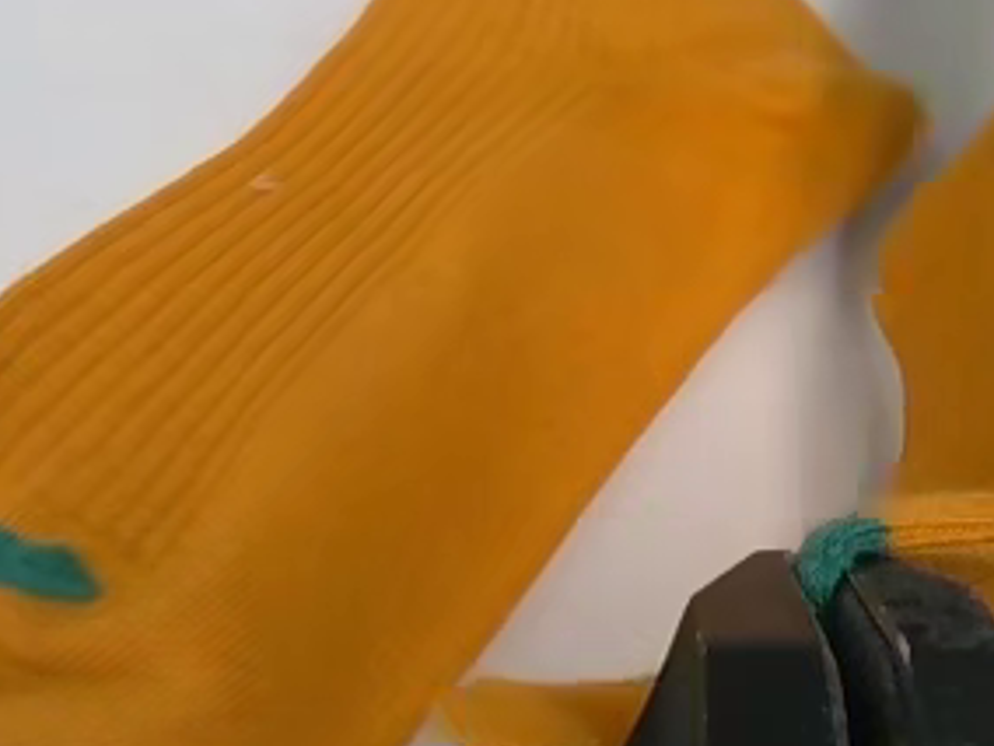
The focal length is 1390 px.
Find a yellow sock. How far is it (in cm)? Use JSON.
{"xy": [134, 583], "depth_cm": 15.7}
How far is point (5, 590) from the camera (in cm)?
15.3
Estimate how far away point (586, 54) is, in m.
0.236
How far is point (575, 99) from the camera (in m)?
0.228
